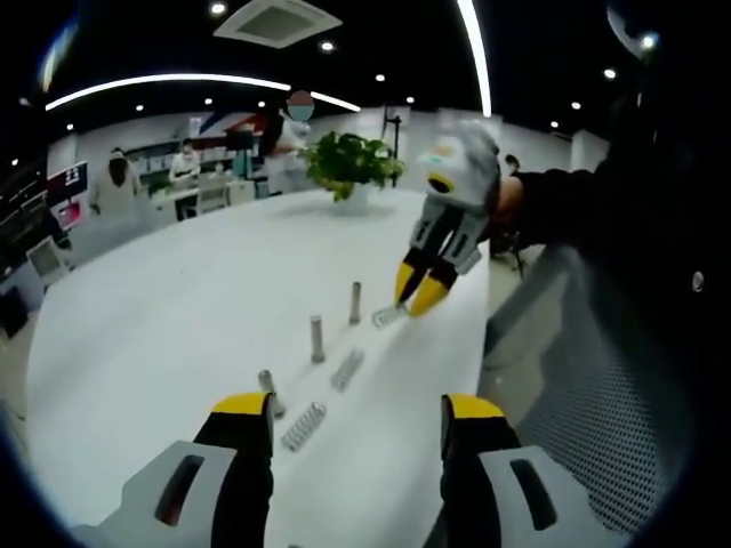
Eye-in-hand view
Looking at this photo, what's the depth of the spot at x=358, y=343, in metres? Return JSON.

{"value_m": 0.296}

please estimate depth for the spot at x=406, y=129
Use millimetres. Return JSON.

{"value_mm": 4062}

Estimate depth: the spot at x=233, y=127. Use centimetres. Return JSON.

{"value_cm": 363.6}

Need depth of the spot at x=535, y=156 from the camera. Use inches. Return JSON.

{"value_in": 120.4}

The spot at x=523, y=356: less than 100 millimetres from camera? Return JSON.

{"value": false}

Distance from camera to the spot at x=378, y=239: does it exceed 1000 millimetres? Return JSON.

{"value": false}

